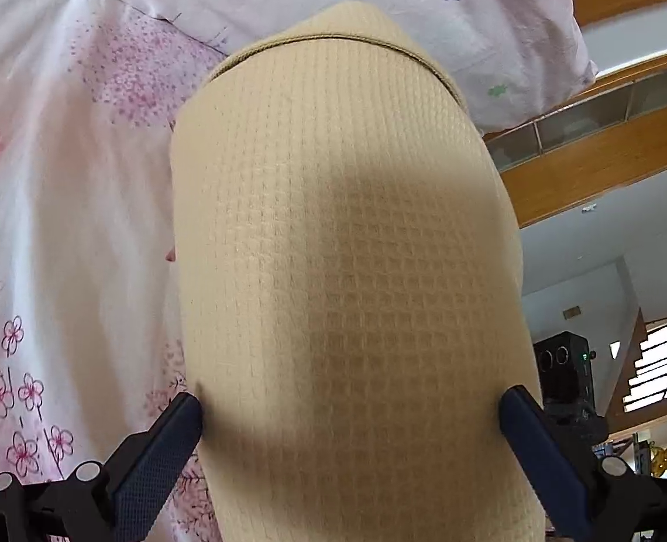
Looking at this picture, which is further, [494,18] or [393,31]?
[494,18]

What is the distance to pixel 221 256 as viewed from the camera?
118 mm

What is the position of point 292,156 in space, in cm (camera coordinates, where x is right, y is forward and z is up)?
(-1.4, 12.1, 4.0)

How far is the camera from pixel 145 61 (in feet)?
0.617

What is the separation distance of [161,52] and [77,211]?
0.147 m

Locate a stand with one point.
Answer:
(564,371)

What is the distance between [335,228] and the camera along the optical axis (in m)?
0.112

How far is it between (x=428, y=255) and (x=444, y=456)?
6.3 cm

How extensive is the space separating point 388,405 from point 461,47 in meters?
0.305

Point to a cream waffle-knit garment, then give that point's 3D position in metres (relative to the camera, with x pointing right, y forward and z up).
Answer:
[342,272], at (0.003, 0.107, 0.000)

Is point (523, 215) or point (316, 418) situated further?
point (523, 215)

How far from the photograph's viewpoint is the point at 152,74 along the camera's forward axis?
19.0 cm

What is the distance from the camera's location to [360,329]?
0.331 ft

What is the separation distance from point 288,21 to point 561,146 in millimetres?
1660

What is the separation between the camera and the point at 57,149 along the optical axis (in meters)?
0.127

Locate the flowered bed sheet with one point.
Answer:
[20,213]

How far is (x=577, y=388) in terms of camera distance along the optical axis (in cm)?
24.3

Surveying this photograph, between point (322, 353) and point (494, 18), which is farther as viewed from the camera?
point (494, 18)

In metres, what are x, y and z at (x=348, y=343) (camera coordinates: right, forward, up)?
(0.004, 0.099, -0.020)

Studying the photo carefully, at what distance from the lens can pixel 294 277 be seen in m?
0.107
